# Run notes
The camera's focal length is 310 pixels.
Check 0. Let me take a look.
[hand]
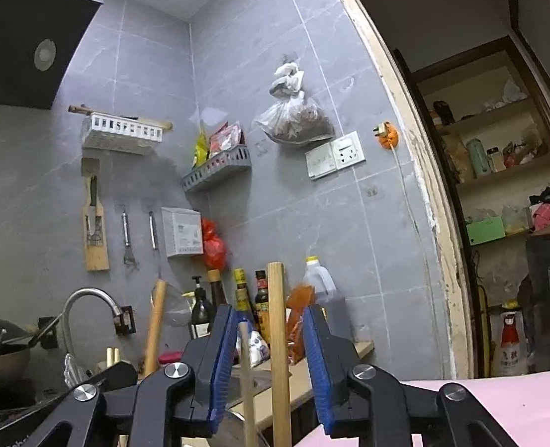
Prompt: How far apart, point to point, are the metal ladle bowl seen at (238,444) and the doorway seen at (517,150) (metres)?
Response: 2.120 metres

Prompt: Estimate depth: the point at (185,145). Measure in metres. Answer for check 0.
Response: 1.132 metres

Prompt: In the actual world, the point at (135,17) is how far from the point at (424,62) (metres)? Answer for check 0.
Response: 1.813 metres

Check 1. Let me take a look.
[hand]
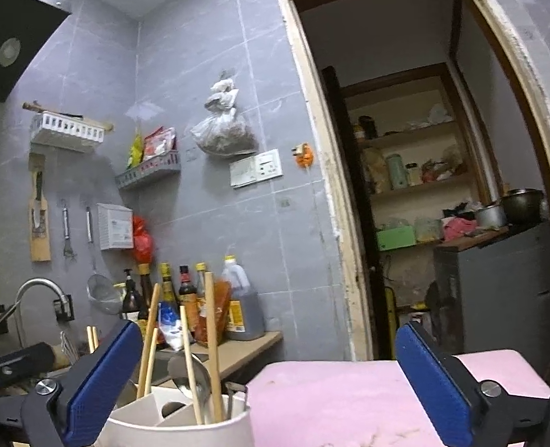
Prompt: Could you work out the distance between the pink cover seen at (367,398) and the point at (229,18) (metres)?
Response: 1.297 metres

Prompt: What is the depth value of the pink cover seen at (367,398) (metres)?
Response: 0.364 metres

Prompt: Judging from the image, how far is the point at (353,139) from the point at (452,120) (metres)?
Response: 0.819 metres

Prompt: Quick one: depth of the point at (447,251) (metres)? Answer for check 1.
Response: 1.155 metres

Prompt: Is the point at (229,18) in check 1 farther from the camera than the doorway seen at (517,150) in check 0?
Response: no

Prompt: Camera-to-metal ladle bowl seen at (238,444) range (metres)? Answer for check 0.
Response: 0.103 metres

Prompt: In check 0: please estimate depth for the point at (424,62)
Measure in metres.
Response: 1.735 metres

